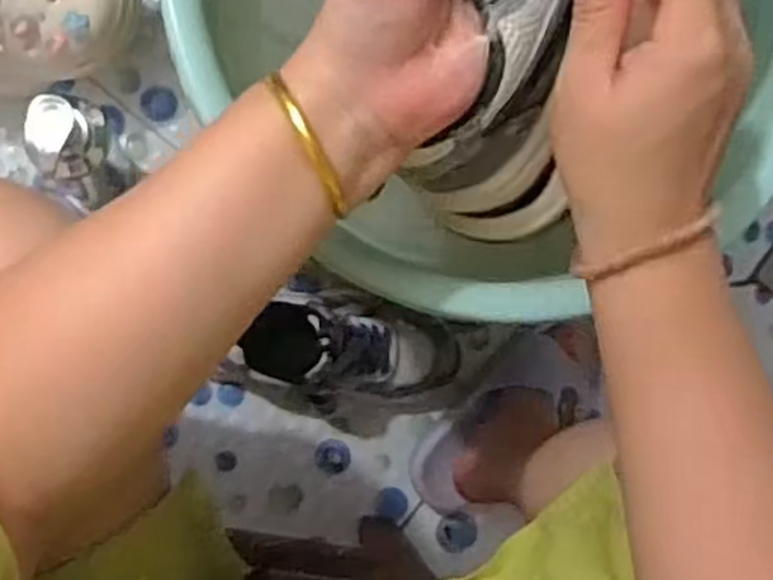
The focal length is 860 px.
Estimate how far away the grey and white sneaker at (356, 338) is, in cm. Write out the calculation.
Edge pixels: (238, 341), (459, 370)
Real size parallel to the image plane: about 19.4 cm
Size in the image = sqrt((459 - 238)^2 + (370 - 341)^2) = 223 px
Depth = focal length * real size / size in the image = 860 * 19.4 / 223 = 74.8 cm
